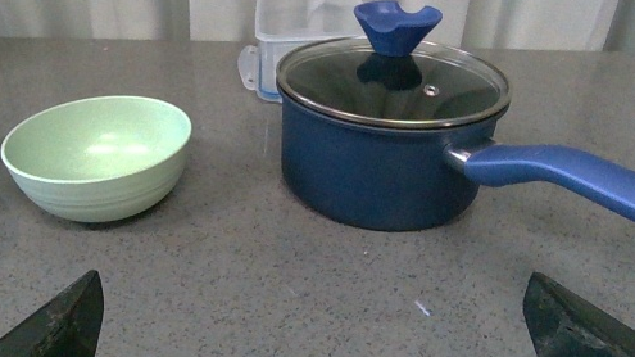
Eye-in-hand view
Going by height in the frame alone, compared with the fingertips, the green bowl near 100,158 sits higher.
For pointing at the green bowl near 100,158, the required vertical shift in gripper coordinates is down.
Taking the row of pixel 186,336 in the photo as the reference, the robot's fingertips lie above it.
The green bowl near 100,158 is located 0.364 m from the end effector's fingertips.
